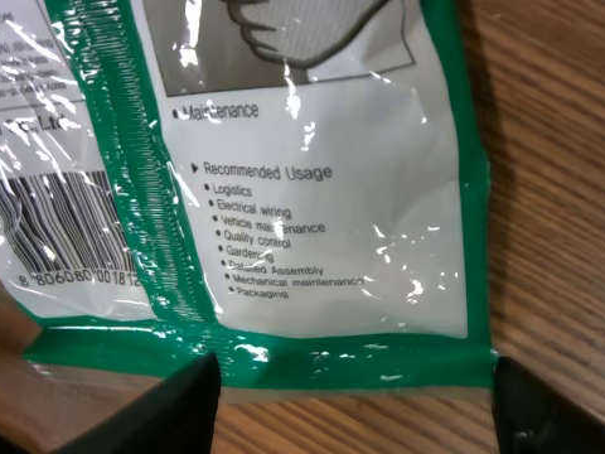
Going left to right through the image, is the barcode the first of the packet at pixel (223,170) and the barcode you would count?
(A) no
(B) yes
(B)

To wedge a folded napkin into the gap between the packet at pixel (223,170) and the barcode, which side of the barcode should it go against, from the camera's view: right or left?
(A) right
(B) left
(A)

